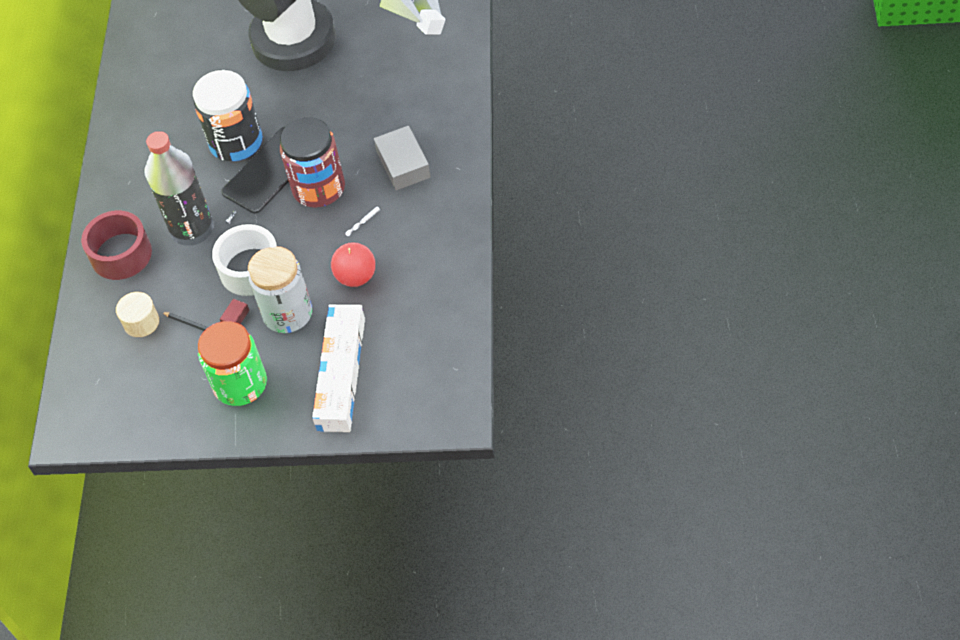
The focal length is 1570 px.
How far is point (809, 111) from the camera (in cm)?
330.8
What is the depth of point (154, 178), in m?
2.202
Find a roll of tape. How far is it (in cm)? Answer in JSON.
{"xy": [108, 230], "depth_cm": 232.8}
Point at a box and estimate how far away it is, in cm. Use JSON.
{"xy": [339, 368], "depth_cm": 214.1}
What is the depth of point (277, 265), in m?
2.140
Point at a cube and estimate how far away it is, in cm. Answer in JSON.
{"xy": [431, 22], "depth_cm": 220.4}
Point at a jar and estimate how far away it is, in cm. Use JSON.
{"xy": [231, 363], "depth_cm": 207.5}
